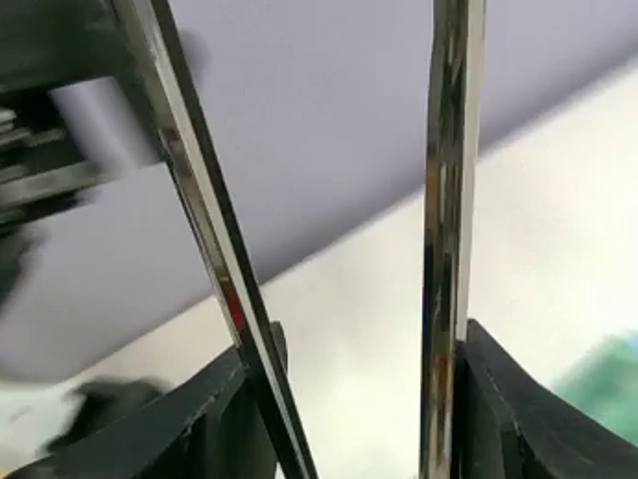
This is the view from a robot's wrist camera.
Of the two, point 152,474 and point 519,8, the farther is point 519,8.
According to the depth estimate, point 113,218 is 781 mm from the camera.
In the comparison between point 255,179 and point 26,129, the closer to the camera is point 26,129.
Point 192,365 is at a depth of 747 mm.
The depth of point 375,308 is 644 mm.
